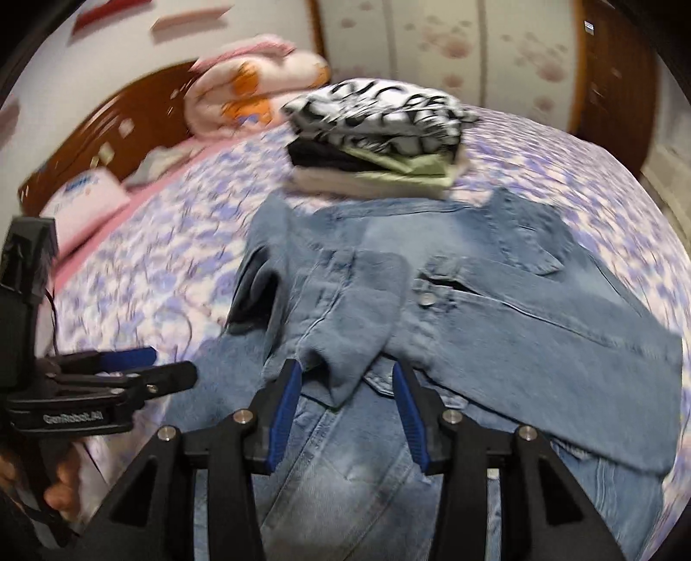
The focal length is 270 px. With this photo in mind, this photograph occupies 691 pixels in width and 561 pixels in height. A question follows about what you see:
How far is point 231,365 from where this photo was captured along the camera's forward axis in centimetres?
22.6

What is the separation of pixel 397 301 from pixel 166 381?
20.4 centimetres

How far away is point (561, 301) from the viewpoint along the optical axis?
0.740 ft

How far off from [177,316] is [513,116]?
1.513 metres

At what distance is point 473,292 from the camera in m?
0.243

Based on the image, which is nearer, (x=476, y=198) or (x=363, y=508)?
(x=363, y=508)

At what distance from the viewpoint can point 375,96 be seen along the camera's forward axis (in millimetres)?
394

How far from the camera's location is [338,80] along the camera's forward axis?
176.5cm

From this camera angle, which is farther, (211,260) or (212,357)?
(211,260)

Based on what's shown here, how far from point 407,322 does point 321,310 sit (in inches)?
3.31

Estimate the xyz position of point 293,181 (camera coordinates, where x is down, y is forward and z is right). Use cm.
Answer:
(-23.2, 48.5, -10.6)

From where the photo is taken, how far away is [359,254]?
303 millimetres

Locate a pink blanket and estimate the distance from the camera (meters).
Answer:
(255,95), 0.812 meters

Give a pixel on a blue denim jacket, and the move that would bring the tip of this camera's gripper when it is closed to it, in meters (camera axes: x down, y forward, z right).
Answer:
[497,311], offset (-0.023, 0.097, 0.145)

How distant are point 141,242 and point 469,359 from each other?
23.58 inches

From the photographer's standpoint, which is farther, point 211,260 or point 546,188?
point 546,188

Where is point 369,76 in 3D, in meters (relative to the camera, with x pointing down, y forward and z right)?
(-1.835, 1.616, 0.187)

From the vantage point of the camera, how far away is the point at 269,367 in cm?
21.5

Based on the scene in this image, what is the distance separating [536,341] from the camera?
0.670 ft
